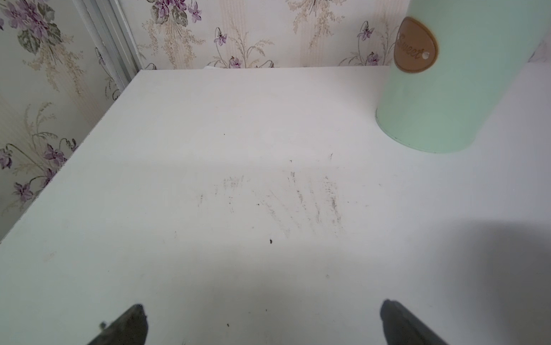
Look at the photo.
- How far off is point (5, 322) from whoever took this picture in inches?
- approx. 6.5 inches
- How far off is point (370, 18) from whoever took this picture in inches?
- approx. 14.8 inches
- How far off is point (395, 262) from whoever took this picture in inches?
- approx. 7.2 inches
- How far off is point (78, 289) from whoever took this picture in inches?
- approx. 7.0 inches
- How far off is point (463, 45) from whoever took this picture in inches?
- approx. 7.4 inches
